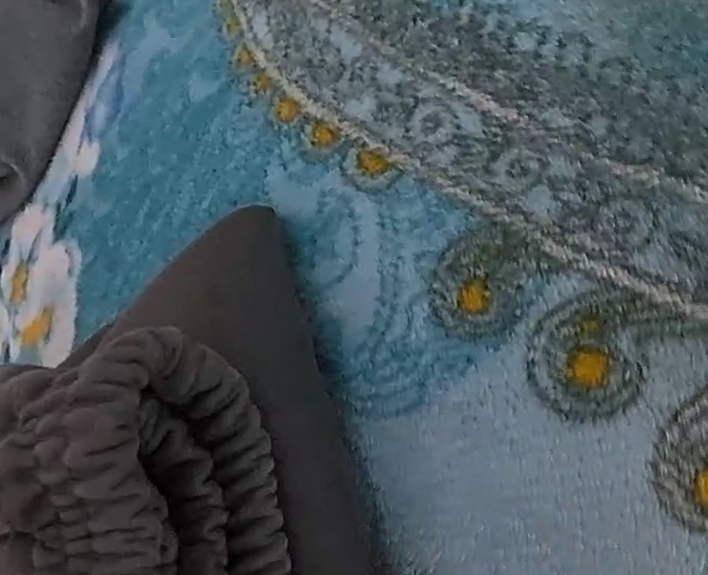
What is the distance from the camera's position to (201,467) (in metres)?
0.100

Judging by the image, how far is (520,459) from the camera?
0.095m

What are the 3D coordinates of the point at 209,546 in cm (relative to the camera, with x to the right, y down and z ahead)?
(-2.5, 4.7, 9.6)

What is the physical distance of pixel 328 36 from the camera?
13.5 cm

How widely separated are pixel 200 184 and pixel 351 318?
0.067 m

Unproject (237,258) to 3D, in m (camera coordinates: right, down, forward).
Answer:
(-0.025, -0.007, 0.129)

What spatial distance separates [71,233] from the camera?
22.0 centimetres

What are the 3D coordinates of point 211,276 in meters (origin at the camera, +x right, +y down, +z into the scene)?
(-0.031, -0.003, 0.128)

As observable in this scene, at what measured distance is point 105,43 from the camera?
213 millimetres

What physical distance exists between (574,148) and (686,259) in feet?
0.087

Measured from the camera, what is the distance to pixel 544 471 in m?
0.092

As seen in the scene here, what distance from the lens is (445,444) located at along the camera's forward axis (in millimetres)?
105

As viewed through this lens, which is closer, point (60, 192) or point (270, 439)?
point (270, 439)

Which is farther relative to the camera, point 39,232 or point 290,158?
point 39,232

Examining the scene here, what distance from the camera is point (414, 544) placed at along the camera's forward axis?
0.105 metres

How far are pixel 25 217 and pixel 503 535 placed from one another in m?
0.264

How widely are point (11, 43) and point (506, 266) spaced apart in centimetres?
22.0

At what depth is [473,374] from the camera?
0.103 metres

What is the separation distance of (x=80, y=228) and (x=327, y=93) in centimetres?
13.1

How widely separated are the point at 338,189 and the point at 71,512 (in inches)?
3.38

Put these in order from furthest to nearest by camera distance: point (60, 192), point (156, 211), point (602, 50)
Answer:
point (60, 192) → point (156, 211) → point (602, 50)

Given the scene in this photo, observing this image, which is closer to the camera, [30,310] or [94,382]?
[94,382]

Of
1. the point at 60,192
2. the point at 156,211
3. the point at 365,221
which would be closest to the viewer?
the point at 365,221
